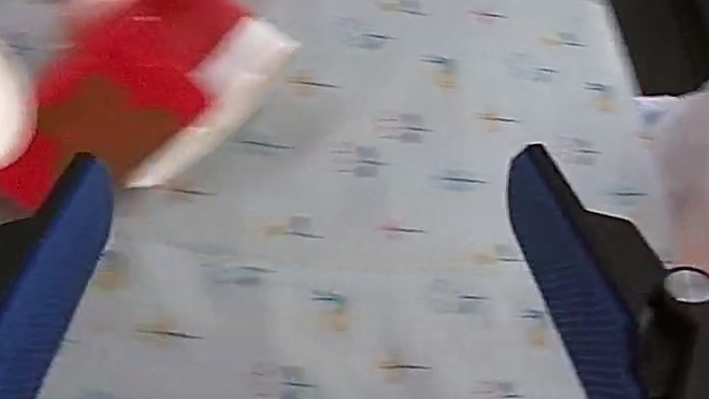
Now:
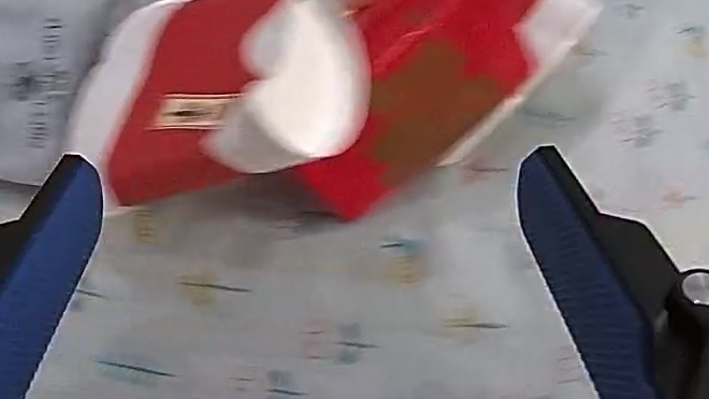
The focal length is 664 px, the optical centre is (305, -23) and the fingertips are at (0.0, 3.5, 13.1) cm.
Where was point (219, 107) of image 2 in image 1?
out of view
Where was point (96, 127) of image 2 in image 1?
out of view
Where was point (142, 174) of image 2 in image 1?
out of view
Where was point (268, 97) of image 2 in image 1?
out of view
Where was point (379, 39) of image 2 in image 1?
[52, 72]
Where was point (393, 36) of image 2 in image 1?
[68, 68]
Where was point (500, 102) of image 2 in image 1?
[182, 130]
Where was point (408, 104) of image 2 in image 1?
[86, 130]
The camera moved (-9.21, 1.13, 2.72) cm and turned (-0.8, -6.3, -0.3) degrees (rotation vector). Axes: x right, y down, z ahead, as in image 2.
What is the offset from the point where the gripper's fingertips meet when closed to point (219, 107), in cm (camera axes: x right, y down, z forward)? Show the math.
In image 1: out of view, so can't triangulate
Depth by eye ≈ 18.0 cm
Right of the camera = (x - centre x) × depth / focal length = (219 - 305) × 18.0 / 664 = -2.3 cm
Down from the camera = (y - centre y) × depth / focal length = (107 - (-23)) × 18.0 / 664 = 3.5 cm
From the fingertips = (right, down, depth) - fingertips = (-2.3, 3.5, 18.0) - (0.0, 3.5, 13.1) = (-2.3, 0.0, 4.9) cm
Between the fingers? no
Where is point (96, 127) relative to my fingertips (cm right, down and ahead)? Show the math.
In image 1: out of view, so can't triangulate
Depth by eye ≈ 21.0 cm
Right of the camera ≈ -7.0 cm
Down from the camera ≈ 5.0 cm
From the fingertips = (right, down, depth) - fingertips = (-7.0, 5.0, 21.0) - (0.0, 3.5, 13.1) = (-7.0, 1.5, 7.9) cm
Between the fingers? no
